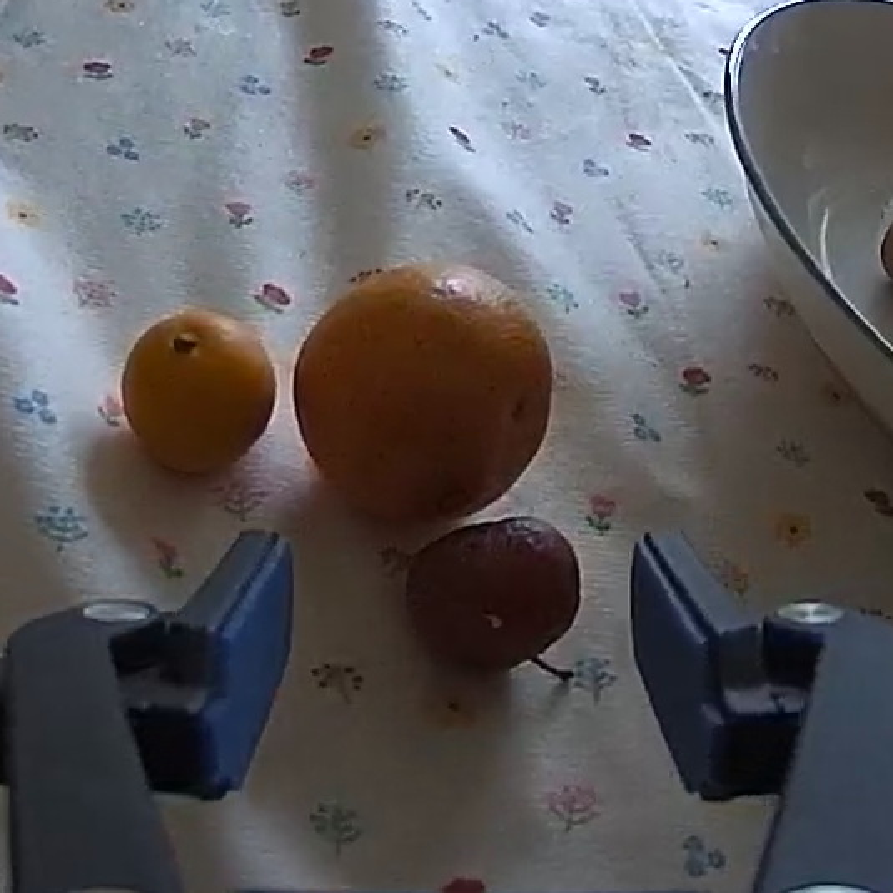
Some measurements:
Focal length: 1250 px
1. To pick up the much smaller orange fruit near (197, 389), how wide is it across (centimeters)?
2.4 cm
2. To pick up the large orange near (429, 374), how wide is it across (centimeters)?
4.0 cm
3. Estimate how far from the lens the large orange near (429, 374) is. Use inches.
7.3 in
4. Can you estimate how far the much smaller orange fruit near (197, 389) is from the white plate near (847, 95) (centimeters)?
20.4 cm
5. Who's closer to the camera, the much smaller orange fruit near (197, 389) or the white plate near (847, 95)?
the much smaller orange fruit
